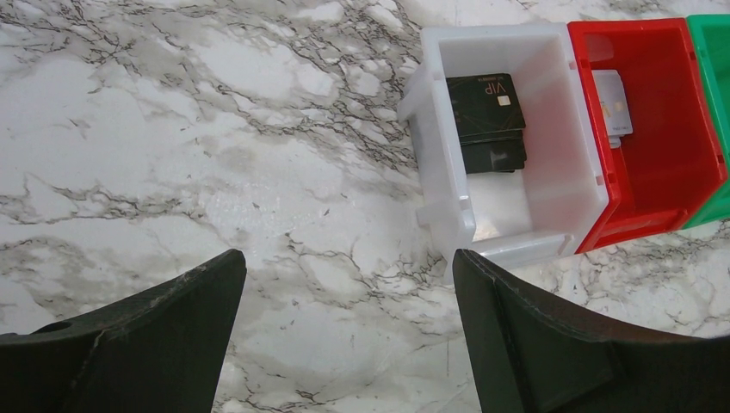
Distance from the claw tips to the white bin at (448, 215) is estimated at 13.0cm.
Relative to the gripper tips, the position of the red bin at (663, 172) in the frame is higher.
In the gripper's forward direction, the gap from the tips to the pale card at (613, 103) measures 22.3cm.
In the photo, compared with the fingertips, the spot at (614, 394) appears lower.
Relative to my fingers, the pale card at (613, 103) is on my right.
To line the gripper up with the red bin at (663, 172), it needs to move 27.8cm right.
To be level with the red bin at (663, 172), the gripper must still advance 16.0cm.
